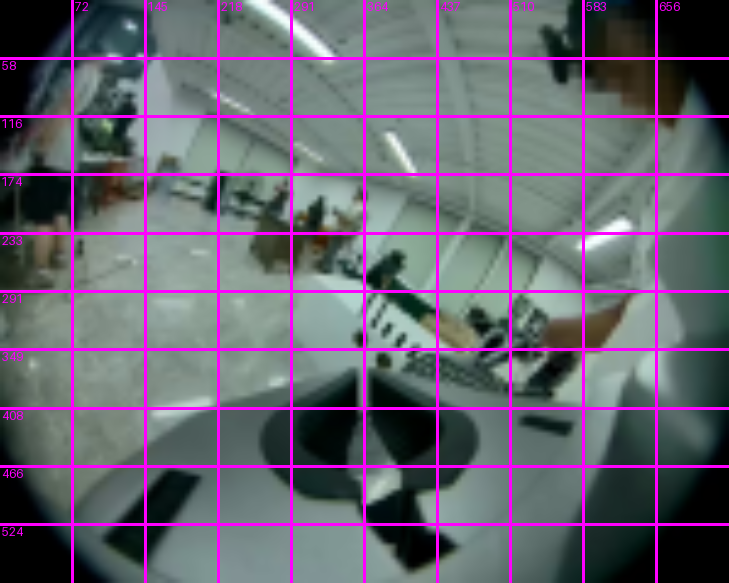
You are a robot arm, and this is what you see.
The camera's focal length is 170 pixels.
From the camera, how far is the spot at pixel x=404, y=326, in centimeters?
~134 cm.

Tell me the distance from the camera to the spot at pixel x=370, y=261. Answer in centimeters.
~420 cm.

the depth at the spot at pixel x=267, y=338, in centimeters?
~121 cm.

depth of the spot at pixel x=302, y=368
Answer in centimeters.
~115 cm.

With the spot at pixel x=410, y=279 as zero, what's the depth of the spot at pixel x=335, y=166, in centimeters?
~117 cm.

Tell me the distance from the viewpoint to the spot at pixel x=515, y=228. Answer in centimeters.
~265 cm.

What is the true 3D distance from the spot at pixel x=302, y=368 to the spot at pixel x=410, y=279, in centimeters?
~334 cm.

